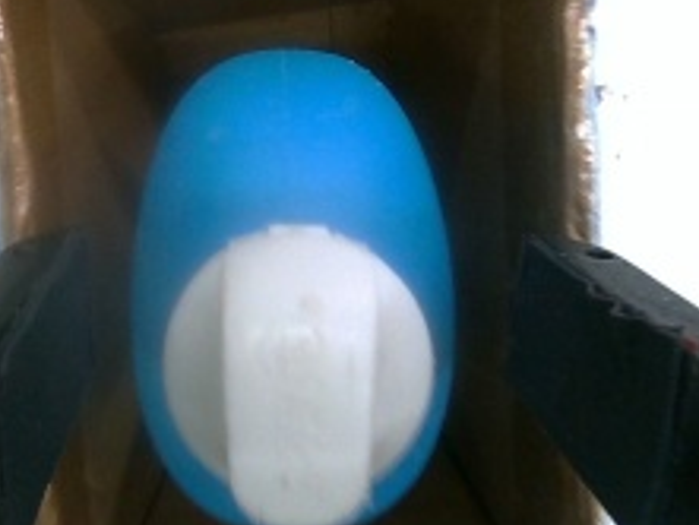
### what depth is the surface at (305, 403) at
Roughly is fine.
7 cm.

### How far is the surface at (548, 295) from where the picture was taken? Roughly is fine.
9 cm.

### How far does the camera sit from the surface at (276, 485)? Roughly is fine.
7 cm.

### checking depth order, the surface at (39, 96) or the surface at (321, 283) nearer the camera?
The surface at (321, 283).

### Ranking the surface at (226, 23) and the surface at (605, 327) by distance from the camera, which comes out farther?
The surface at (226, 23).

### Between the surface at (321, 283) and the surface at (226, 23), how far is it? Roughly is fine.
21 cm.

